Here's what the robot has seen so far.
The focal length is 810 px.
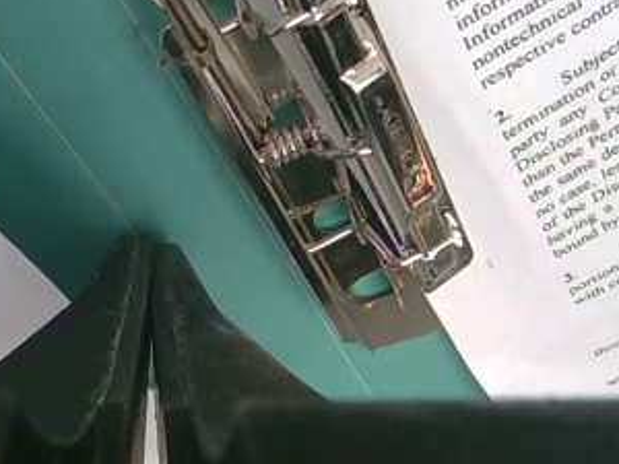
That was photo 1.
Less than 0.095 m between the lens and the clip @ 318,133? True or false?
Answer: false
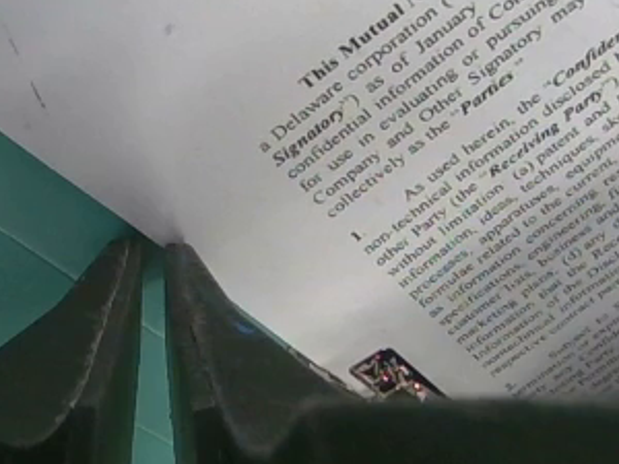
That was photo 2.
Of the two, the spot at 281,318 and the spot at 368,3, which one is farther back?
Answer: the spot at 281,318
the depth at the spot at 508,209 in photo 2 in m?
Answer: 0.167 m
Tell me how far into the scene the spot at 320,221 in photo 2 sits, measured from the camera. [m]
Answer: 0.153 m
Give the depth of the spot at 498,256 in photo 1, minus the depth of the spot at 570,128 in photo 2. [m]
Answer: 0.035 m
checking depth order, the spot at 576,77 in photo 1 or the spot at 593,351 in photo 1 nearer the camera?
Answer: the spot at 576,77 in photo 1
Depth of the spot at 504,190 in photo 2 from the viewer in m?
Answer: 0.163 m
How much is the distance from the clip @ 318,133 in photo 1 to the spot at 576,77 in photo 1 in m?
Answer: 0.055 m
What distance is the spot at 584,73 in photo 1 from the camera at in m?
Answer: 0.169 m
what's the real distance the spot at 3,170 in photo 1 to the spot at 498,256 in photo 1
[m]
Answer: 0.111 m
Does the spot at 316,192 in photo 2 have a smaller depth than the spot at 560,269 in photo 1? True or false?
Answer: true
